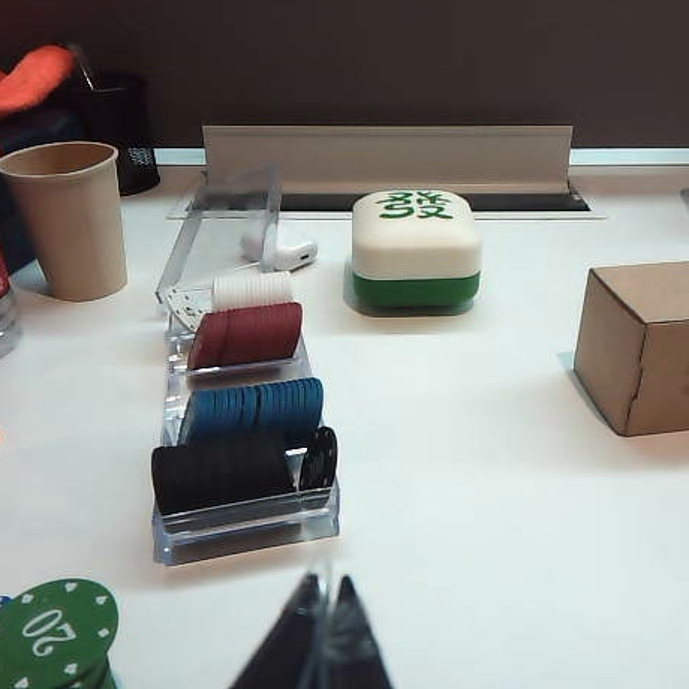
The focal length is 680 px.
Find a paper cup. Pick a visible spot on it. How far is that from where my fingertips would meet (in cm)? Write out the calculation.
Where the fingertips would meet: pixel (325, 603), depth: about 9.5 cm
Paper cup: pixel (65, 187), depth: about 43.1 cm
Ahead = object depth - fingertip depth = 43.1 - 9.5 = 33.6 cm
Right of the fingertips: about -19.7 cm
Down from the fingertips: about -12.8 cm
Distance = sqrt(ahead^2 + right^2 + down^2) = sqrt(33.6^2 + (-19.7)^2 + (-12.8)^2) = 41.0 cm
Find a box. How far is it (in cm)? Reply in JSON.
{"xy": [686, 345], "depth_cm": 32.9}
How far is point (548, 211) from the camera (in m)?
0.62
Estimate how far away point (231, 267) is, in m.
0.52
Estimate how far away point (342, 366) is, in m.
0.41
